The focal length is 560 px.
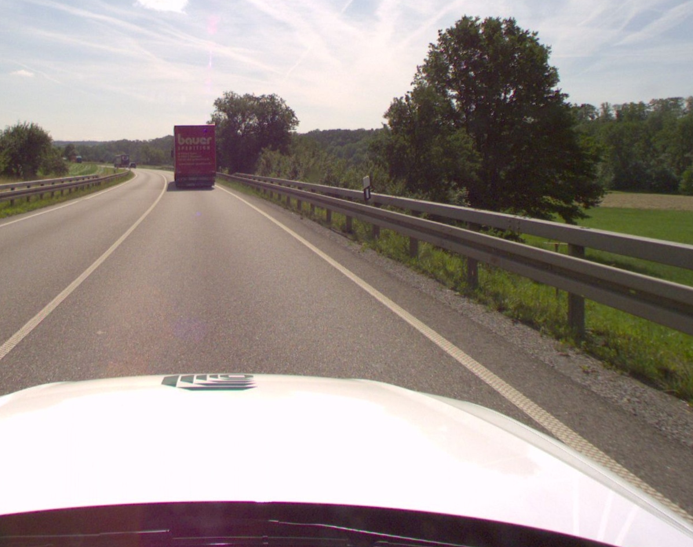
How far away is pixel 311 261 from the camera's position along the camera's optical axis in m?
8.57

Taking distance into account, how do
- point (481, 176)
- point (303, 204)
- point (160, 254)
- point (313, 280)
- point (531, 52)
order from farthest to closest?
point (531, 52), point (481, 176), point (303, 204), point (160, 254), point (313, 280)

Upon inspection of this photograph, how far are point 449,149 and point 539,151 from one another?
17681 millimetres

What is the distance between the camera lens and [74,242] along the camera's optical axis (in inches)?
395

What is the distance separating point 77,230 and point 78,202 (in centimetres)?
1010

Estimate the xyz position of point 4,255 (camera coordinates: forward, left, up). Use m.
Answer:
(8.48, 5.66, 0.17)

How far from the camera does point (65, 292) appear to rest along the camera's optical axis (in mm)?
6180

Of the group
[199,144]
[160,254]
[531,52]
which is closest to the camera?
[160,254]

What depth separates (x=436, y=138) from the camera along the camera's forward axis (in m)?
41.9

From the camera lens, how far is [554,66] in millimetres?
57555

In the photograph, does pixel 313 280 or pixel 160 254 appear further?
pixel 160 254

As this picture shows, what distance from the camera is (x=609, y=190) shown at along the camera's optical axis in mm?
56196

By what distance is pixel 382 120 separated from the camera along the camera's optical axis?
4364 centimetres

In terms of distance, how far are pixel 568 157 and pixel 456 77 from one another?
11.8m

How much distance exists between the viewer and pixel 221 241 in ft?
34.6

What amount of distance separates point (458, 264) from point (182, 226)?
260 inches

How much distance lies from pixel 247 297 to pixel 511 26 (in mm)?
58323

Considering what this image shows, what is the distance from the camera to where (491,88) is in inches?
2101

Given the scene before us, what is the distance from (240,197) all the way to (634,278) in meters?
19.8

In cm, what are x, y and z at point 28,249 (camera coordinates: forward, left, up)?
(901, 553, 28)

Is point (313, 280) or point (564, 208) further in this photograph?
point (564, 208)

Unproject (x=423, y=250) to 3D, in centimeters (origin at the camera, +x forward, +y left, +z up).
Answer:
(1024, -120, 43)

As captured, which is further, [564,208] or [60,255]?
[564,208]
